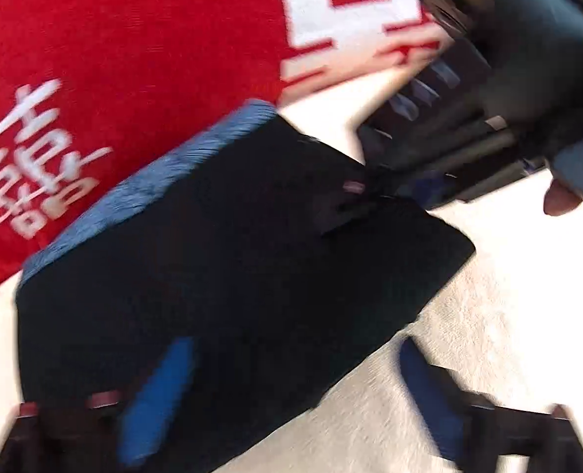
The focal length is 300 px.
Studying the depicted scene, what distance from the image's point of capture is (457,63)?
76mm

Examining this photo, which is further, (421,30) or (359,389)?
(421,30)

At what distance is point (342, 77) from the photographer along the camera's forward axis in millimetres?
312

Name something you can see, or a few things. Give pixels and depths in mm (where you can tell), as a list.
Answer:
- folded dark pants (235,283)
- red blanket (91,42): 176 mm
- cream cloth (462,363): 177 mm

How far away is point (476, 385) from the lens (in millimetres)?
169

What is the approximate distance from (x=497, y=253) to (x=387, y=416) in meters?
0.16

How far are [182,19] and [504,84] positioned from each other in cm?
24.6

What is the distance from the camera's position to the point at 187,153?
0.678ft

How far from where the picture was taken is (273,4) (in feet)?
0.72

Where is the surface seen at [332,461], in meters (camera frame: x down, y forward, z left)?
(0.163, 0.177, -0.030)

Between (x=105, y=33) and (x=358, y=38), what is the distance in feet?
0.82

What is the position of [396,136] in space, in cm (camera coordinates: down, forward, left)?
(-3.6, 10.1, -3.7)

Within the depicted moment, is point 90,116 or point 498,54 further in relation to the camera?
point 90,116

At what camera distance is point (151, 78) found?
0.22m

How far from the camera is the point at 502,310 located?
0.19m

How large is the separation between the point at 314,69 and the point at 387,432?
33.9 centimetres

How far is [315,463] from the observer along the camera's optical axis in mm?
177

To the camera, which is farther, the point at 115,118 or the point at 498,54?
the point at 115,118
